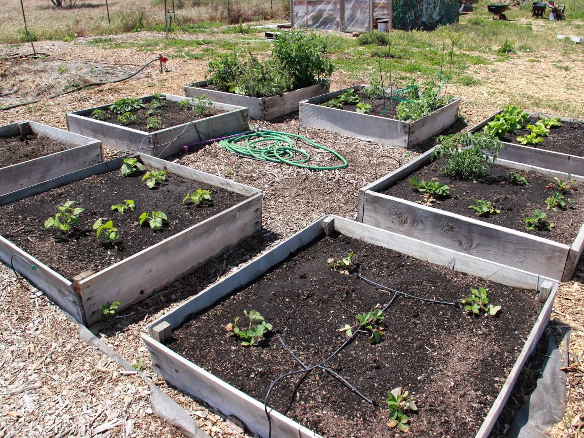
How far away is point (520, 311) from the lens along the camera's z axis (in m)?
3.24

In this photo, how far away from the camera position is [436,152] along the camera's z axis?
17.4 ft

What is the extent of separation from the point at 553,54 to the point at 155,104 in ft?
39.8

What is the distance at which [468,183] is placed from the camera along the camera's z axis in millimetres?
4960

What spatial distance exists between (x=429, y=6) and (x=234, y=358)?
64.1 feet

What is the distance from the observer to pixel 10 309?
3.60 meters

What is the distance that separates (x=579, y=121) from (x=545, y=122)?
58cm

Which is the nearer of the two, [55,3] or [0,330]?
[0,330]

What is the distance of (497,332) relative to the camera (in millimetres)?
3072

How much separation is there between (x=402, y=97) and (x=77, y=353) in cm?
638

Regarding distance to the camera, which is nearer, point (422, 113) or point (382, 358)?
point (382, 358)

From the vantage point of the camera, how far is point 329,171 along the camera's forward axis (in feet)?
19.6

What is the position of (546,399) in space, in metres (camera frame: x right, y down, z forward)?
(1.50, 1.06, 2.81)

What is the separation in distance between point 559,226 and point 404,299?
71.6 inches

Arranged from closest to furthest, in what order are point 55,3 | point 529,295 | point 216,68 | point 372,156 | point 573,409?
1. point 573,409
2. point 529,295
3. point 372,156
4. point 216,68
5. point 55,3

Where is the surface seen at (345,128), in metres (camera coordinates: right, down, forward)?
(0.79, -1.36, 7.11)

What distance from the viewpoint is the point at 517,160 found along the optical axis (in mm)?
5796

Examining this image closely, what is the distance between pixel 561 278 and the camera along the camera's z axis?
12.5 ft

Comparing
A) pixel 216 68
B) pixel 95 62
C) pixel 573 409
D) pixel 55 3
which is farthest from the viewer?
pixel 55 3

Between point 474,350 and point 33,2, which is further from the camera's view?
point 33,2

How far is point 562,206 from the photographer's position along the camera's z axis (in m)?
4.46

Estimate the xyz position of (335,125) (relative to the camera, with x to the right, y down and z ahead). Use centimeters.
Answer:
(65, -142, 721)

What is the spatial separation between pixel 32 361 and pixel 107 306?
0.59m
